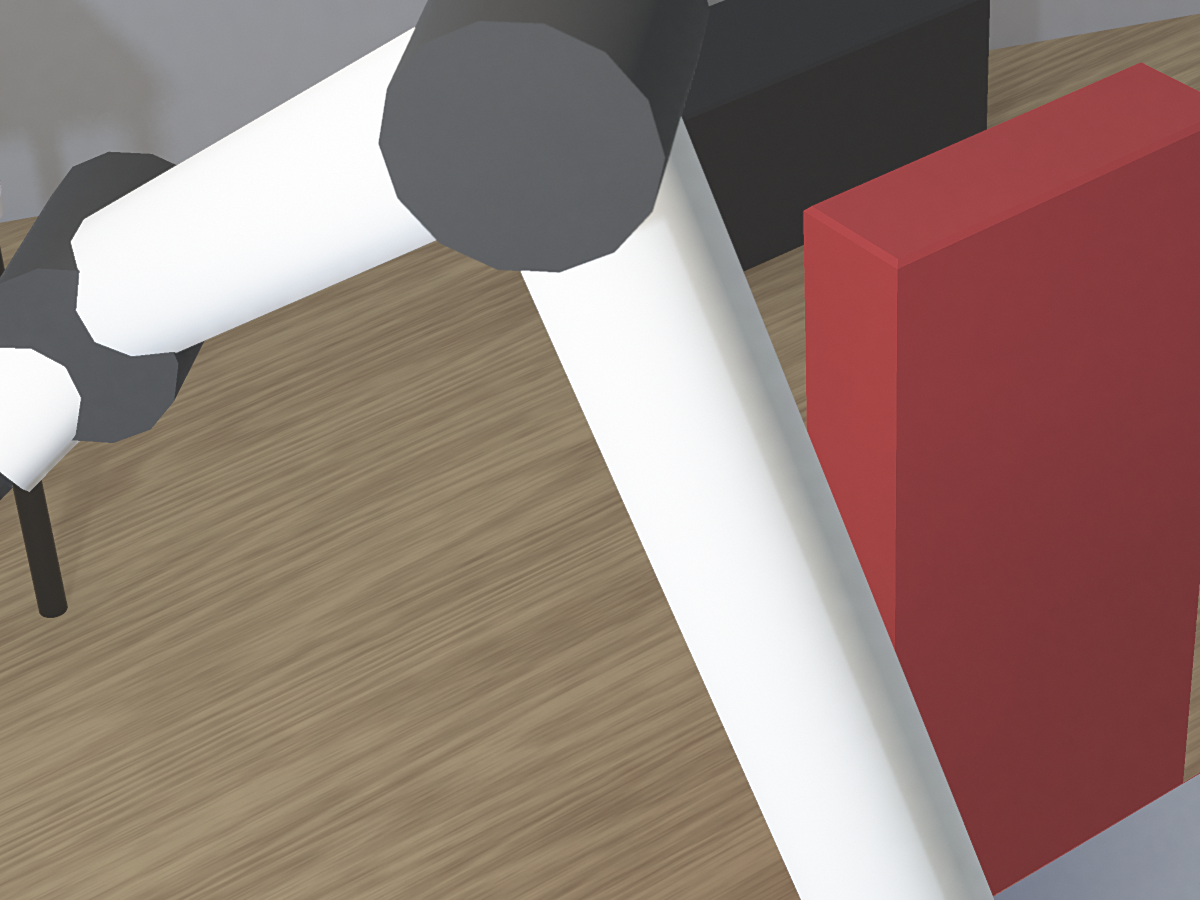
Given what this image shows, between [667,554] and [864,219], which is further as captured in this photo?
[864,219]

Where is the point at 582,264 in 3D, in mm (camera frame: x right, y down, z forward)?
(-4, -47, 746)

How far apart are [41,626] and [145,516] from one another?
0.19m

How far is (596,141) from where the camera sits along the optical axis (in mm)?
724

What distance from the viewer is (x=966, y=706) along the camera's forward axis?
2143 mm

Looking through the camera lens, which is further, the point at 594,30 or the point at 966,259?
the point at 966,259

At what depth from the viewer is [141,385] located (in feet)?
3.31

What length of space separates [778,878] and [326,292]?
41.93 inches

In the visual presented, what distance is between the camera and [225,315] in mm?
934

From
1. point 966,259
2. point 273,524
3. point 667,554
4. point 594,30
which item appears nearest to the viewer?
point 594,30

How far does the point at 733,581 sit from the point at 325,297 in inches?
97.97

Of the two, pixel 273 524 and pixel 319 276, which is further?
pixel 273 524

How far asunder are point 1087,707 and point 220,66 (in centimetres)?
155.7

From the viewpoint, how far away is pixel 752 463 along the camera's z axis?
79.7cm

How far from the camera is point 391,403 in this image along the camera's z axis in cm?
309.3

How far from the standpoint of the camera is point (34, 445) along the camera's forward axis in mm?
1017

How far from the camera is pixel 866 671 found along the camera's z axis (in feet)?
2.76

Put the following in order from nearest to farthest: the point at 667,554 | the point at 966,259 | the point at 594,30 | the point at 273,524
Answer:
1. the point at 594,30
2. the point at 667,554
3. the point at 966,259
4. the point at 273,524

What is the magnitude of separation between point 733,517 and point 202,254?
0.20m

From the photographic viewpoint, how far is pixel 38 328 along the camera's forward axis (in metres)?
1.00

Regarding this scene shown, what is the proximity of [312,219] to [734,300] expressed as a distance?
13.4 centimetres

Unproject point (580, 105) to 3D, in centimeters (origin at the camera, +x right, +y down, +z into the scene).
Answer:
(-0.5, -8.5, 71.9)

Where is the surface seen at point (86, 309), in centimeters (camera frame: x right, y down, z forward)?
(-17.4, -4.8, 99.0)
